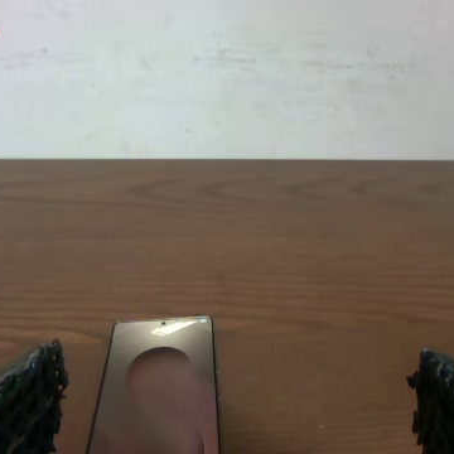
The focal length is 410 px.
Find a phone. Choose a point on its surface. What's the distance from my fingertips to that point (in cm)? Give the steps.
Where the fingertips would meet: pixel (244, 372), depth ≈ 9.5 cm
Phone: pixel (158, 399), depth ≈ 27.2 cm
Ahead = object depth − fingertip depth = 27.2 − 9.5 = 17.7 cm
Right of the fingertips ≈ -6.0 cm
Down from the fingertips ≈ 8.0 cm
Total distance = √(ahead² + right² + down²) = √(17.7² + (-6.0)² + 8.0²) = 20.3 cm
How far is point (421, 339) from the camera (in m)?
0.336
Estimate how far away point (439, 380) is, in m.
0.085
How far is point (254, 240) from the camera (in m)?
0.444
